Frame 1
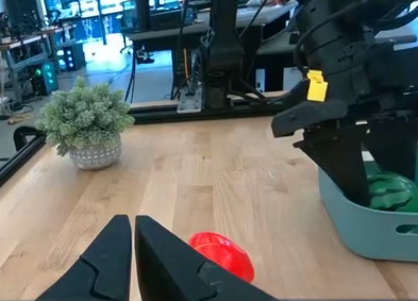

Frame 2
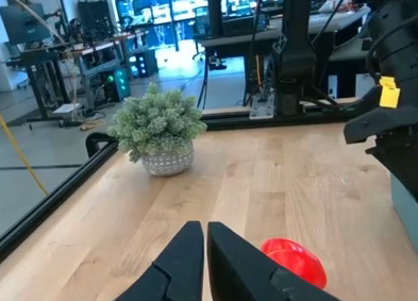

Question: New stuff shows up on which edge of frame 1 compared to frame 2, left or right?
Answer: right

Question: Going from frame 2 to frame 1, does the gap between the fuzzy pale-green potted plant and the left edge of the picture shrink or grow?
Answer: shrink

